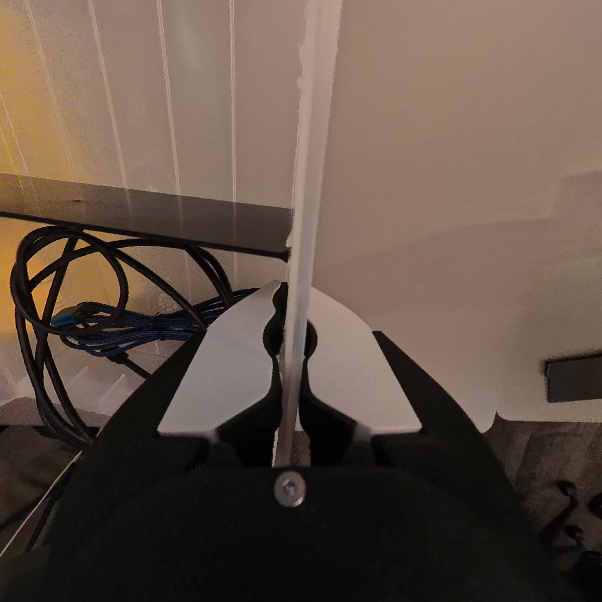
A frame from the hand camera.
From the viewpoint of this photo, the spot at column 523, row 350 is 13.9 inches away.
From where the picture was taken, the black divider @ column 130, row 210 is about 4.3 inches away.
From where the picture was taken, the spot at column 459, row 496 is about 2.1 inches away.
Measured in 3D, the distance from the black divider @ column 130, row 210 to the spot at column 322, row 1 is 8.6 inches.
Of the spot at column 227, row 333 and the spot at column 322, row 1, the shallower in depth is the spot at column 227, row 333.
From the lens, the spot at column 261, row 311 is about 4.2 inches away.
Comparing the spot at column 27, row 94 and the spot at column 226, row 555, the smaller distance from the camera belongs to the spot at column 226, row 555.
